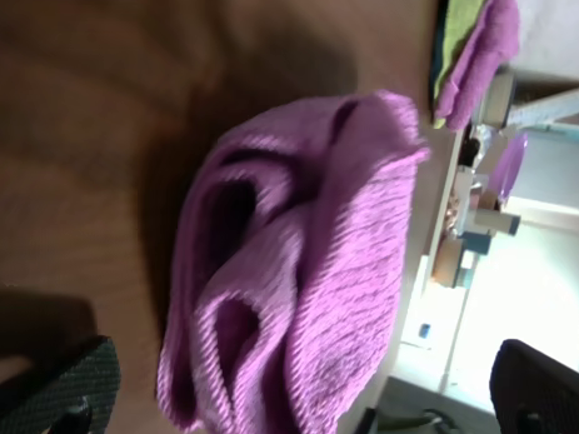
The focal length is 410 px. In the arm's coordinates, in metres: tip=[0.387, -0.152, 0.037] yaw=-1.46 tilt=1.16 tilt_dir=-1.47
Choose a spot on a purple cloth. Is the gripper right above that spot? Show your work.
Purple cloth: pixel (290, 240)
Spot straight below the gripper: (244, 340)
Gap right in the picture ~ 0.019 m
Gap up in the picture ~ 0.019 m
Picture right, in the arm's axes = (cos(yaw), sin(yaw)) = (cos(-1.46), sin(-1.46)) = (0.111, -0.994)
Picture up, in the arm's axes = (-sin(yaw), cos(yaw)) = (0.994, 0.111)
Move = gap right * picture right + gap up * picture up = 0.019 * (0.111, -0.994) + 0.019 * (0.994, 0.111) = (0.021, -0.017) m
New position = tip + move = (0.387, -0.152) + (0.021, -0.017) = (0.408, -0.169) m
Distance to move = sqrt(0.021**2 + (-0.017)**2) = 0.027 m
Lined up (within 0.02 m)? 0.027 >= 0.02, so no
